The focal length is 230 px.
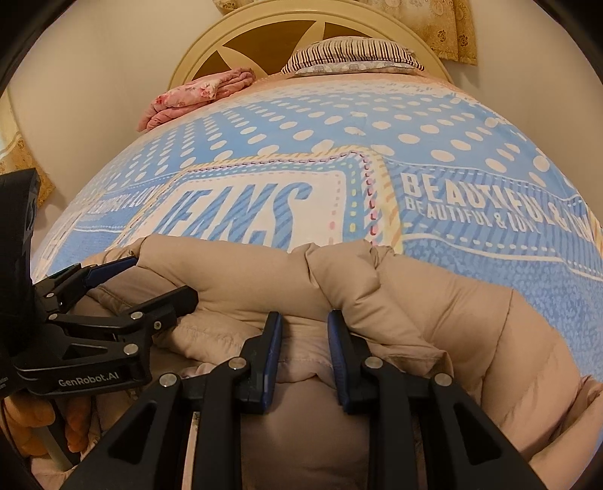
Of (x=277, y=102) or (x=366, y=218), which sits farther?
(x=277, y=102)

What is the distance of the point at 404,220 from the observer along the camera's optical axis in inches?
6.10

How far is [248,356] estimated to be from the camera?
84mm

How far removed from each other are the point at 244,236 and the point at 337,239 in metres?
0.07

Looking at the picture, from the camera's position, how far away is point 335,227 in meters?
0.17

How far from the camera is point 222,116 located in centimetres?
50.1

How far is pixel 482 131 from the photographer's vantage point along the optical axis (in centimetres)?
24.2

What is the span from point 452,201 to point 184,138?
0.56 meters

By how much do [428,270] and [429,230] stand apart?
6.0 cm

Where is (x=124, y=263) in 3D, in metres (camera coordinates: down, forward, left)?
(0.004, 0.159, 0.158)

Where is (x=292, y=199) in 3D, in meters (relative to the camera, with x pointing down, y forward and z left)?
(-0.051, 0.197, 0.009)

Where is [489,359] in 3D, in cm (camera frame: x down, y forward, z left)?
(4.3, 6.8, -8.0)

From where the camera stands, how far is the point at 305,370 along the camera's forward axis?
0.306 ft

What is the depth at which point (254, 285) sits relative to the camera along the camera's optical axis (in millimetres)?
119

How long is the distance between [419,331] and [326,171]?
17.9 cm

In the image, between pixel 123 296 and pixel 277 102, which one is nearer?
pixel 123 296

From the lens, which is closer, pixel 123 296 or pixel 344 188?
pixel 123 296

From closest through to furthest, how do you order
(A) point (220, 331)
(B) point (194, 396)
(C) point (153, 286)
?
(B) point (194, 396), (A) point (220, 331), (C) point (153, 286)

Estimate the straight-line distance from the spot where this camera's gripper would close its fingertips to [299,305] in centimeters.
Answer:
2.0

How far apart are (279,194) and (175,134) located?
0.56 meters

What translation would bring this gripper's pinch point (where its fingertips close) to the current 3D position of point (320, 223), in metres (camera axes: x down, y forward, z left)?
(-0.063, 0.043, -0.012)

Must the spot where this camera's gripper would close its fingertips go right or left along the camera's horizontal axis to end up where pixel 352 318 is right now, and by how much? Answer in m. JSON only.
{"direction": "right", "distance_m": 0.020}

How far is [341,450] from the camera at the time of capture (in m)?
0.06

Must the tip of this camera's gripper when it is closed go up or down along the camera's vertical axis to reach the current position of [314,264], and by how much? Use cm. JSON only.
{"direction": "up", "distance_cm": 3.4}

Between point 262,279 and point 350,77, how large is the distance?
84.8 cm

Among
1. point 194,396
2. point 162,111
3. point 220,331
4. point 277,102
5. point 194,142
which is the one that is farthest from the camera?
point 162,111

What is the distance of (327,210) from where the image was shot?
18.0cm
